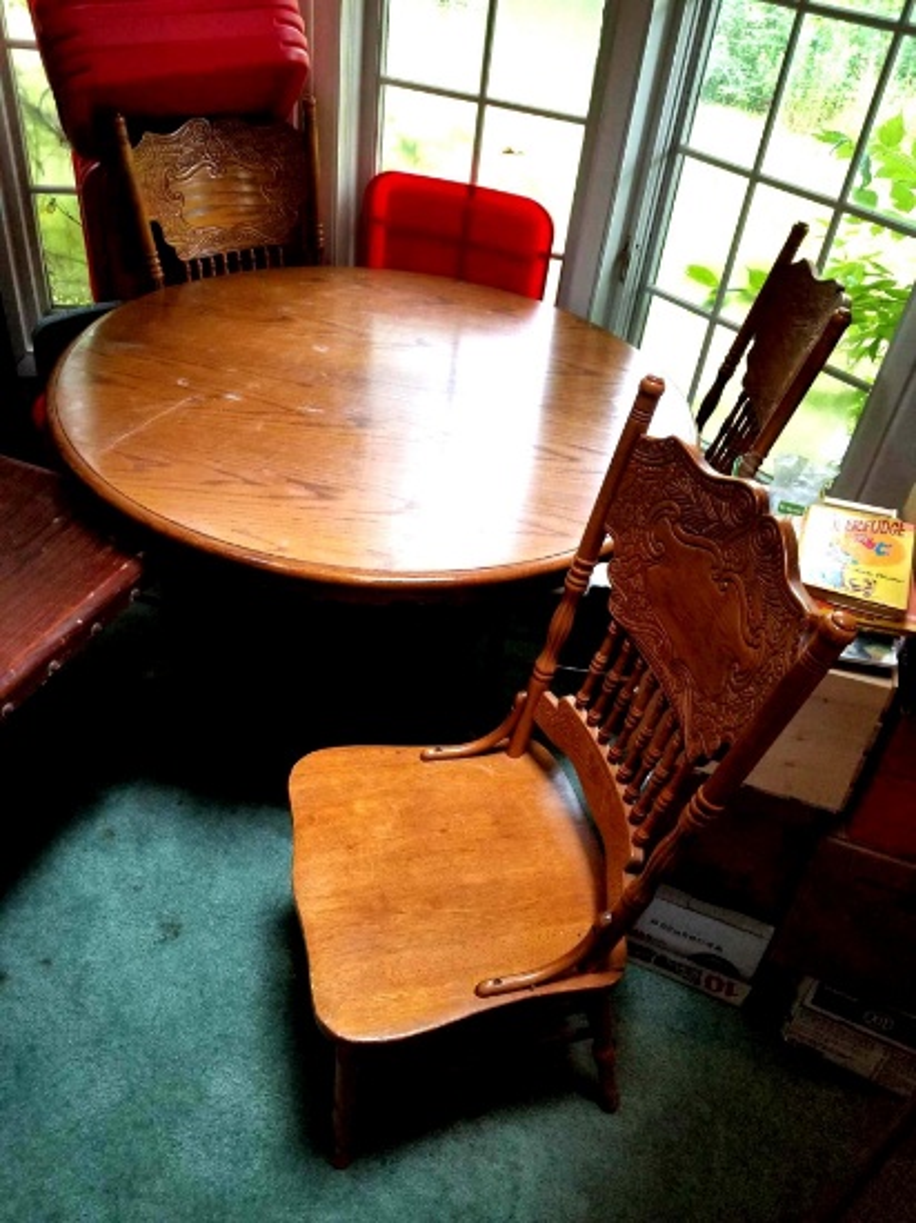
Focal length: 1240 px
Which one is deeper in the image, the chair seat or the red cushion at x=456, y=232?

Of the red cushion at x=456, y=232 and the chair seat, the one farther from the camera is the red cushion.

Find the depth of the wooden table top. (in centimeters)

Measured from the camera, the wooden table top is 200 centimetres away.

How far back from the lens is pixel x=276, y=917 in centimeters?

Pixel x=276, y=917 lies at roughly 203 centimetres from the camera.

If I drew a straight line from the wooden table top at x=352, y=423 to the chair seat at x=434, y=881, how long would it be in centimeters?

The real-world distance between the wooden table top at x=352, y=423 and the chair seat at x=434, y=881 is approximately 77 centimetres.

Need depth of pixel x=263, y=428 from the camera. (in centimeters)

The camera is separated from pixel x=263, y=428 by 194 centimetres.

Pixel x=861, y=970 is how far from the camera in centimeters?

In camera coordinates, pixel x=861, y=970 has a depth of 183 centimetres.

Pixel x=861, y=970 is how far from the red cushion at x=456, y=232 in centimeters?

Measured point to point, the red cushion at x=456, y=232 and pixel x=861, y=970 are 172 centimetres apart.

